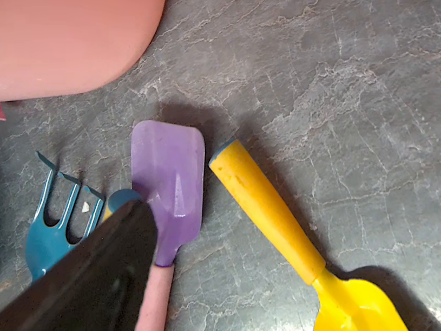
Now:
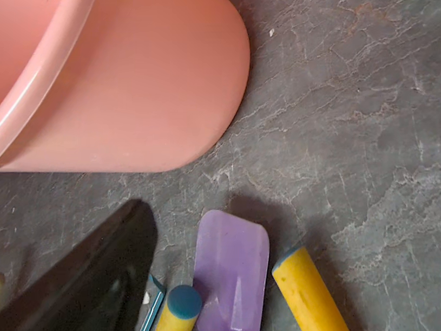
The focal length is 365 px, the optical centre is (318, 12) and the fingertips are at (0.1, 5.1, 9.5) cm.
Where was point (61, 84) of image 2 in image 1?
out of view
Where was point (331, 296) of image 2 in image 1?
[265, 175]
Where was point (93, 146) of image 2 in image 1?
out of view
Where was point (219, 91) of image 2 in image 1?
[136, 7]
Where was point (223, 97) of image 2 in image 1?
[141, 13]
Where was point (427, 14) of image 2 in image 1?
out of view
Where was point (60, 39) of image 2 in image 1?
out of view
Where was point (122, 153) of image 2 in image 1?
[32, 79]
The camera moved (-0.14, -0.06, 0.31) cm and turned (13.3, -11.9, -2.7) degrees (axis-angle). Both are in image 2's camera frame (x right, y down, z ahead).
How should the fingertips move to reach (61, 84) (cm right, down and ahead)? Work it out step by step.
In image 1: out of view, so can't triangulate
Depth ≈ 19.5 cm
Right of the camera ≈ -13.8 cm
Down from the camera ≈ 3.6 cm
Offset = (right, down, depth) - fingertips = (-13.8, 3.6, 19.5) - (0.1, 5.1, 9.5) = (-13.9, -1.5, 10.0) cm
Between the fingers? no
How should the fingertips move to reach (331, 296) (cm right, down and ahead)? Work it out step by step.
In image 1: (265, 175)
Lens distortion: small
Corrected for the turn = (265, 175) rotated by (-13.3, 11.9, 2.7) degrees = (329, 287)
Parallax in y = 287 - 296 = -9 px, too small to triangulate
Depth ≈ 24.4 cm
Right of the camera ≈ 0.9 cm
Down from the camera ≈ 17.8 cm
Offset = (right, down, depth) - fingertips = (0.9, 17.8, 24.4) - (0.1, 5.1, 9.5) = (0.8, 12.7, 14.9) cm
Between the fingers? no
